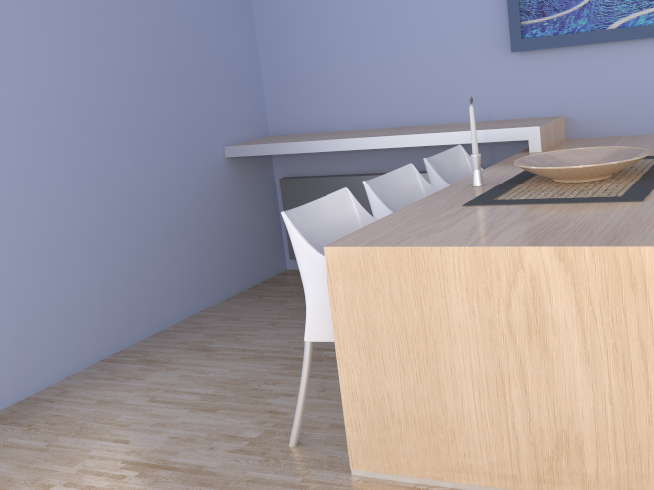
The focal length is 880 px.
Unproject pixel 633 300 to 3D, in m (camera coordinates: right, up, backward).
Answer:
(0.77, -0.14, -2.16)

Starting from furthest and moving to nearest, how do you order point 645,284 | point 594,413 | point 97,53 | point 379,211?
point 97,53
point 379,211
point 594,413
point 645,284

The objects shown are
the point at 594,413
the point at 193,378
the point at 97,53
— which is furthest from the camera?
the point at 97,53

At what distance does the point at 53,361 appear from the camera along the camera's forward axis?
3.94 m

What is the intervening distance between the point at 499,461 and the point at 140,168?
2594 mm

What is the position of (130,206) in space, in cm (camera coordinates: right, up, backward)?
(-95, 19, -435)

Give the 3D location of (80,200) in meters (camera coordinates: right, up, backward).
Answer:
(-1.11, 0.20, -4.07)

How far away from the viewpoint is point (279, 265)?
547 centimetres

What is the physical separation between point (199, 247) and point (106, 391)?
1.22m

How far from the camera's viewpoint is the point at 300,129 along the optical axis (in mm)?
5257

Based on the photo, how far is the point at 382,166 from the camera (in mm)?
5043

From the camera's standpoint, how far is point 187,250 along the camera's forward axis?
4.71 m

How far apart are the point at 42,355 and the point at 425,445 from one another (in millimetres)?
2007

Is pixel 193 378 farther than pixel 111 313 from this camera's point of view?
No

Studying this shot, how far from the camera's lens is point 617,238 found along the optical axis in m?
2.23

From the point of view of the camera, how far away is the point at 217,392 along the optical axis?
3.58 m

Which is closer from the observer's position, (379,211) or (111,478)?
(111,478)

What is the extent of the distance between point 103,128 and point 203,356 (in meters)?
1.17

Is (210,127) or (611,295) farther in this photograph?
(210,127)

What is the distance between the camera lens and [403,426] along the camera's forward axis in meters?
2.59

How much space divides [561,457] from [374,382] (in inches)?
22.5

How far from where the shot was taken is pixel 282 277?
5.35 meters

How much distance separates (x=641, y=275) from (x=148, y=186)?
2.88 m
